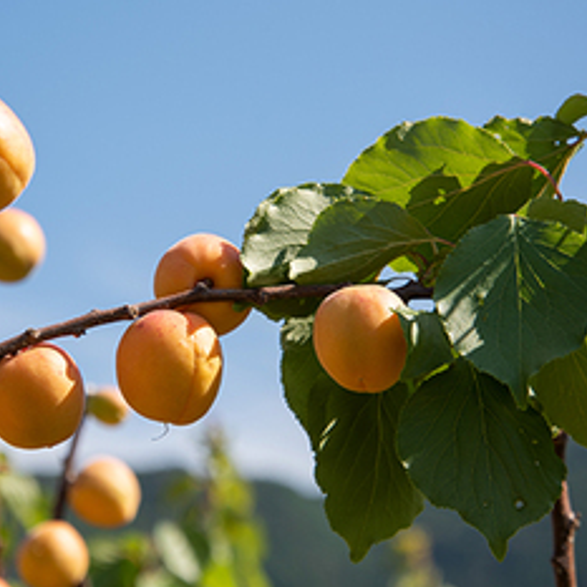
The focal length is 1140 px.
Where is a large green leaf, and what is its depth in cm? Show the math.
Pixel: (348, 447)
Opposite edges: (293, 321), (389, 535)
Apparent span = sqrt((389 - 293)^2 + (535 - 321)^2) = 235 px
True span: about 9.0 cm
Depth = focal length * true span / apparent span = 1140 * 9.0 / 235 = 43.7 cm
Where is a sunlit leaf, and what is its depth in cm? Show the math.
Pixel: (479, 452)
Opposite edges: (421, 384), (535, 520)
Apparent span = sqrt((535 - 421)^2 + (520 - 384)^2) = 177 px
True span: about 6.0 cm
Depth = focal length * true span / apparent span = 1140 * 6.0 / 177 = 38.6 cm
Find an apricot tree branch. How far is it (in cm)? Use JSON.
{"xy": [74, 331], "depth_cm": 39.7}
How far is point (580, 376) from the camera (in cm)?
40.7
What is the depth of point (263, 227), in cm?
42.5
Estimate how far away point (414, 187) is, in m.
0.44
